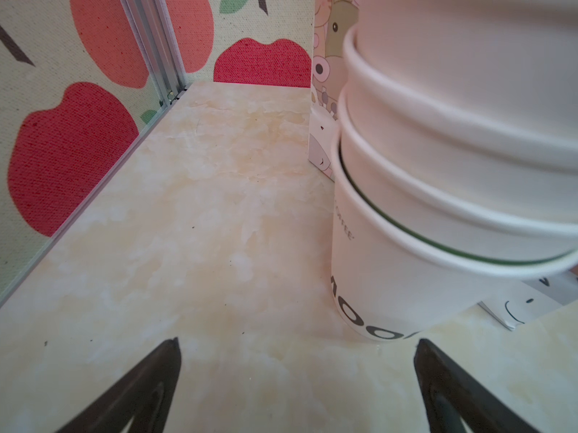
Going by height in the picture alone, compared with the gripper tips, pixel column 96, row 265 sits higher.
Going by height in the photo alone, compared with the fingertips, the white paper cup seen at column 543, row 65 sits higher.
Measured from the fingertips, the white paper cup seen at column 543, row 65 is 10 cm away.
